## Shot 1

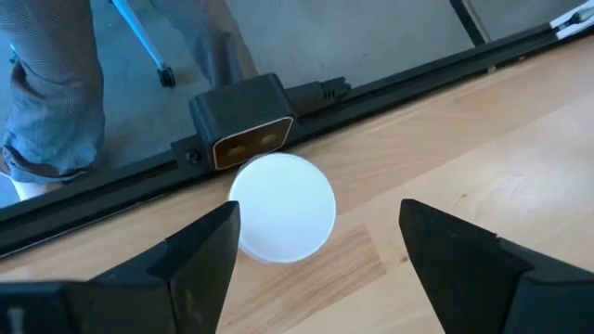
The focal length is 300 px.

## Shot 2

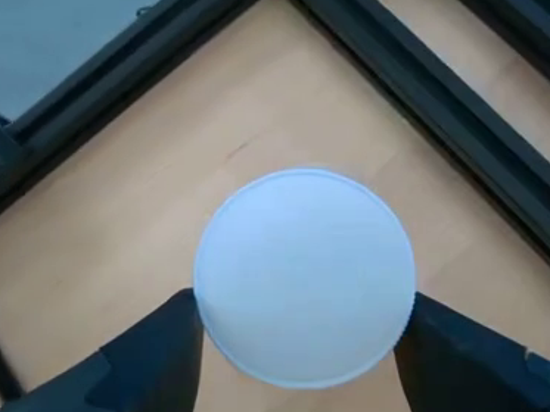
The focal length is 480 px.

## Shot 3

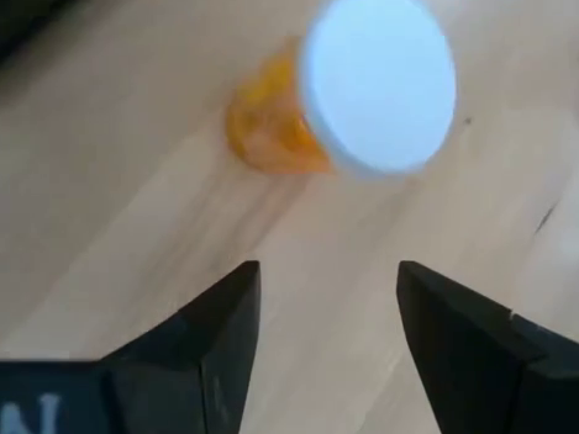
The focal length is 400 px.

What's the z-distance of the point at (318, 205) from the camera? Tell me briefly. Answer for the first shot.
13.0 centimeters, roughly.
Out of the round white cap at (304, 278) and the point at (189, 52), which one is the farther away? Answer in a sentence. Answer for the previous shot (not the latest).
It's the point at (189, 52).
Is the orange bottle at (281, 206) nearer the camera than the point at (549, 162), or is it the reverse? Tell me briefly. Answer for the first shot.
The orange bottle at (281, 206).
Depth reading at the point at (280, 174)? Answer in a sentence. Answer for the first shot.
It's about 13.0 centimeters away.
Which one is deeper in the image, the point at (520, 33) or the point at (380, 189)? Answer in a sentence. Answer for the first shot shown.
The point at (520, 33) is further away.
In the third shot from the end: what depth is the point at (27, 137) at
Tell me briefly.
Maybe 66.6 centimeters.
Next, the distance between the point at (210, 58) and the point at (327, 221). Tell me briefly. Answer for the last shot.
Approximately 7.9 centimeters.
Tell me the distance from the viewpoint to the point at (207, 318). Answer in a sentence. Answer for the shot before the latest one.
It's about 9.7 centimeters away.
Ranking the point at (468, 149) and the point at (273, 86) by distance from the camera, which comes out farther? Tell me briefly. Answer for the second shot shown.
The point at (273, 86).
